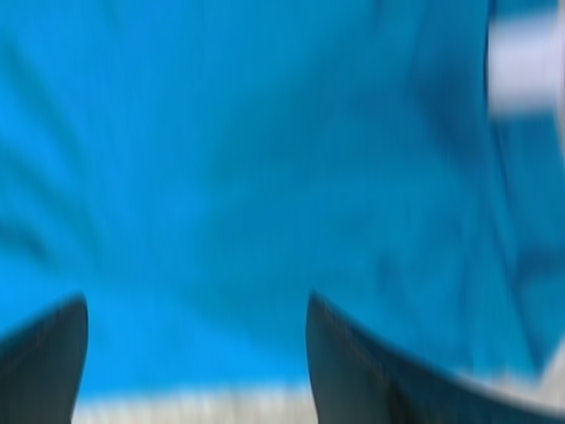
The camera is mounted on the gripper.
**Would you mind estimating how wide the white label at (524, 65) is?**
2.7 cm

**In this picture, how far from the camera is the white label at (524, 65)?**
18.6 cm

